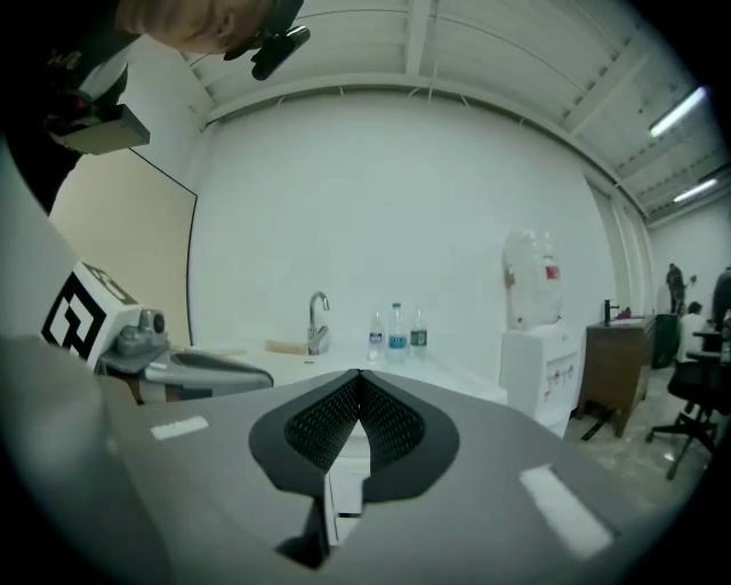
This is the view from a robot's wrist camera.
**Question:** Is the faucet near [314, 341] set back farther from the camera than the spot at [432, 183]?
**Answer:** no

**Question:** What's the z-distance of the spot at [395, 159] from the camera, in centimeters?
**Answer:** 88.7 cm

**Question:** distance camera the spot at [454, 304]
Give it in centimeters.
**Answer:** 77.4 cm

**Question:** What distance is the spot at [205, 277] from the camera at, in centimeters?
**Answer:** 81.9 cm

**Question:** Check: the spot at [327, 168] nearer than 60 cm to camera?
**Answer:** no

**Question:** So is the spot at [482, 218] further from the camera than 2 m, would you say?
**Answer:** no

